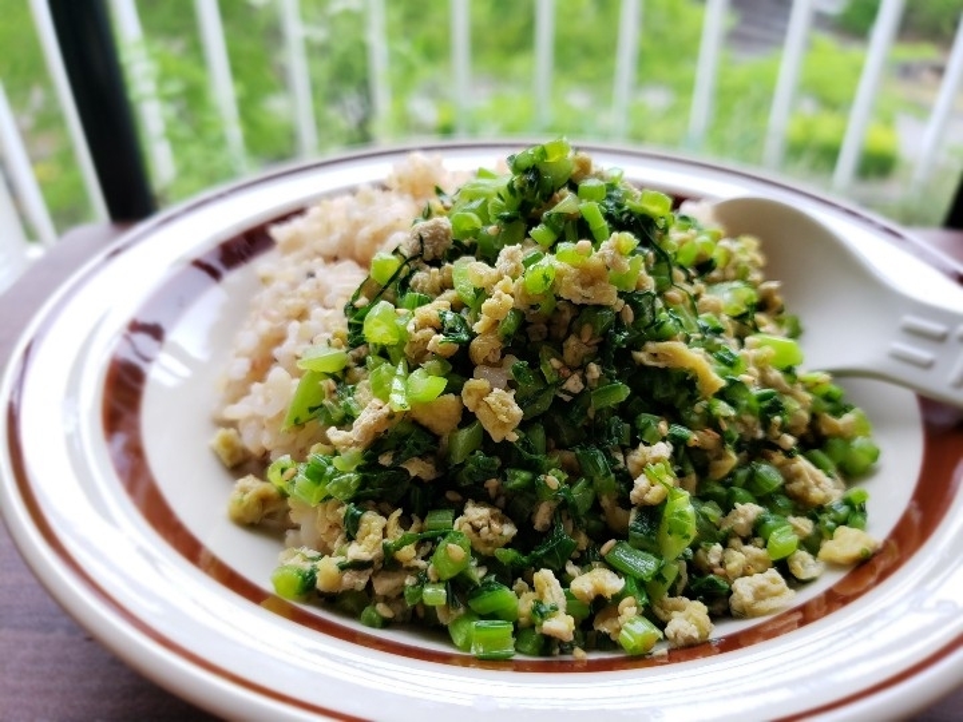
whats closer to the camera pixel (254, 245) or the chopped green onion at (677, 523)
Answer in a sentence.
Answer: The nearer to the camera, of pixel (254, 245) and the chopped green onion at (677, 523), is the chopped green onion at (677, 523).
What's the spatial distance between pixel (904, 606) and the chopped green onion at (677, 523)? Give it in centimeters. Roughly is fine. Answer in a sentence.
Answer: distance from pixel (904, 606) to the chopped green onion at (677, 523) is roughly 5 cm
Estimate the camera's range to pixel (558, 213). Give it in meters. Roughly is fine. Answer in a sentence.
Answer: The camera is separated from pixel (558, 213) by 0.30 m.
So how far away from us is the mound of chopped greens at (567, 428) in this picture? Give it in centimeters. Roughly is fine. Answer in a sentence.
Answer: The camera sees the mound of chopped greens at (567, 428) at a depth of 29 cm.
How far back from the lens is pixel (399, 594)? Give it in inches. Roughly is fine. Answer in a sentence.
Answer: The distance from the camera to pixel (399, 594) is 11 in.
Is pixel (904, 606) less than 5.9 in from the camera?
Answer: No
